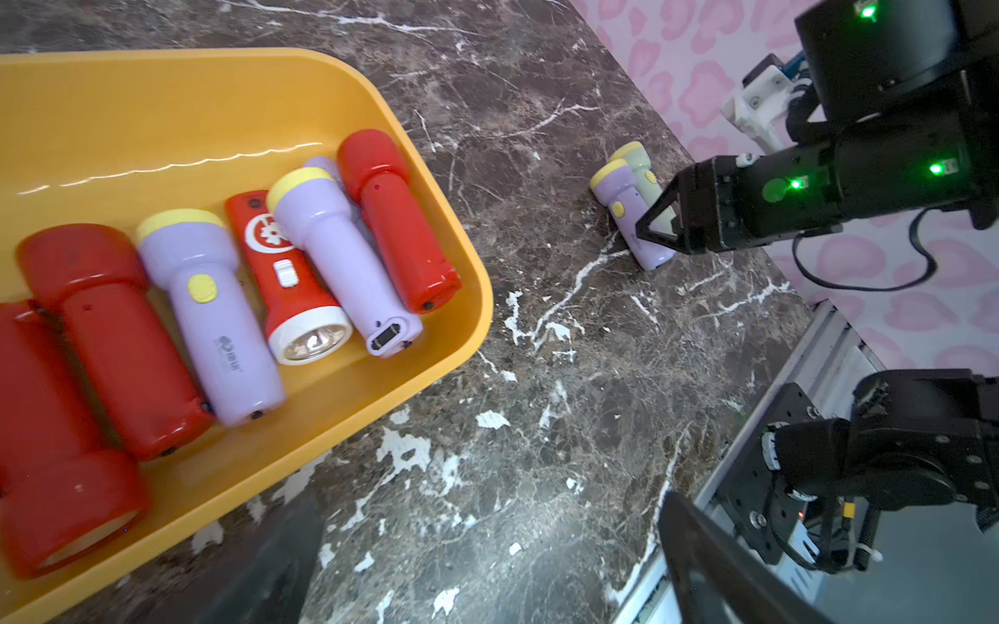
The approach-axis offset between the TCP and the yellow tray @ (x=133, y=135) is 19 cm.
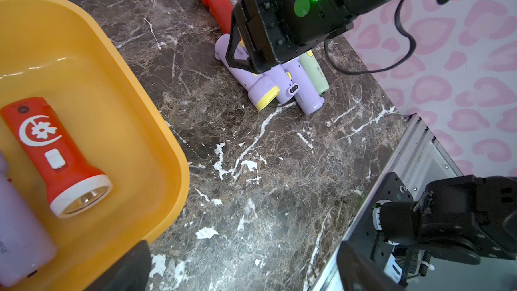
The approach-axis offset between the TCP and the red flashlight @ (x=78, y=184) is 8 cm.
